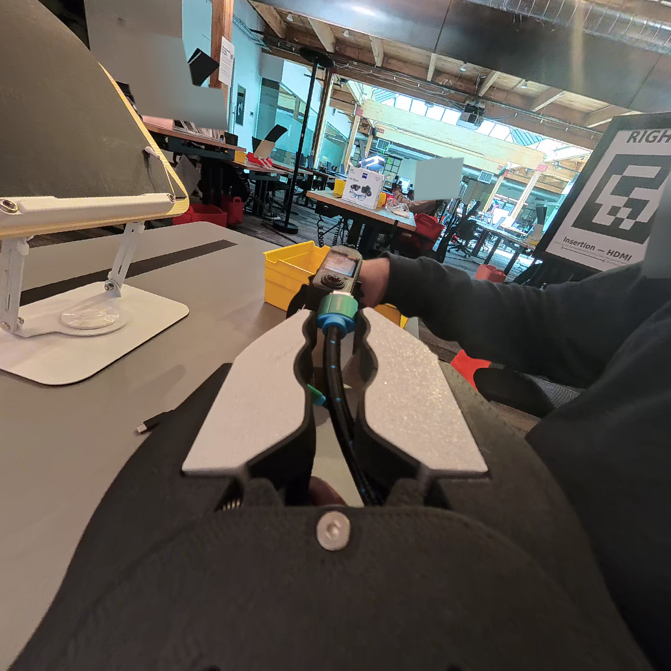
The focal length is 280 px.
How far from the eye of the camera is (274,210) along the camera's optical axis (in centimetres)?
473.4

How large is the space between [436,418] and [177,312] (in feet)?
1.624

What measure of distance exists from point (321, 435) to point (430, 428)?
291mm

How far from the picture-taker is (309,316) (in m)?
0.119

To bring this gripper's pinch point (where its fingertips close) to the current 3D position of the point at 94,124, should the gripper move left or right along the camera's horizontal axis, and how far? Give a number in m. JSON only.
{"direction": "left", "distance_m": 0.296}

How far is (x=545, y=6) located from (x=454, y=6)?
3.271 feet

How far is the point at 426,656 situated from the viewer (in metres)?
0.037

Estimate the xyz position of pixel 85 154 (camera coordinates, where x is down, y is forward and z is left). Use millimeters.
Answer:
(-205, 319, 283)

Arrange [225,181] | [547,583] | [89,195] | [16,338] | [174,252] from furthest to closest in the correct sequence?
[225,181]
[174,252]
[16,338]
[89,195]
[547,583]

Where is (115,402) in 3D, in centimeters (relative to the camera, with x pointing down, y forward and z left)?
(7.2, 30.6, 24.0)

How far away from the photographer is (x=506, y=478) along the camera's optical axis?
2.38 inches

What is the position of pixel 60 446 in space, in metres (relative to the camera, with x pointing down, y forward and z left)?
(0.100, 0.255, 0.249)

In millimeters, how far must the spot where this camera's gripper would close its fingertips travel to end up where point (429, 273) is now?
297

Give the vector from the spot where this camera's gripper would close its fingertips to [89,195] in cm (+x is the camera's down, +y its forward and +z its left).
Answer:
(-14.2, 16.3, 26.7)

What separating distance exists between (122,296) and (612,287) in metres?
0.700

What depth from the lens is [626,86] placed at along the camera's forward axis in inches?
122.37

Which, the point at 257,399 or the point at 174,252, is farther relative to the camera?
the point at 174,252

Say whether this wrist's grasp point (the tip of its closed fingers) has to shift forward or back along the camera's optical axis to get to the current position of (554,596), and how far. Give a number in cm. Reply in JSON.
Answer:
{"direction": "back", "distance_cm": 10.0}

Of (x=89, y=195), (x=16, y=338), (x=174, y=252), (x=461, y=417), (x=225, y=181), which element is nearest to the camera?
(x=461, y=417)

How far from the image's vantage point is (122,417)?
29.3cm

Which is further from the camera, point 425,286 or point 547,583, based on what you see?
point 425,286

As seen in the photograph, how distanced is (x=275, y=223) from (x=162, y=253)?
11.564 feet

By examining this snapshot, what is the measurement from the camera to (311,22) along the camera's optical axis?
4985mm

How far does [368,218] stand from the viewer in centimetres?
188.3

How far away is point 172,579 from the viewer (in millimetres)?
43

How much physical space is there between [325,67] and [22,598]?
4343 millimetres

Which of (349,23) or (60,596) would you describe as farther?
(349,23)
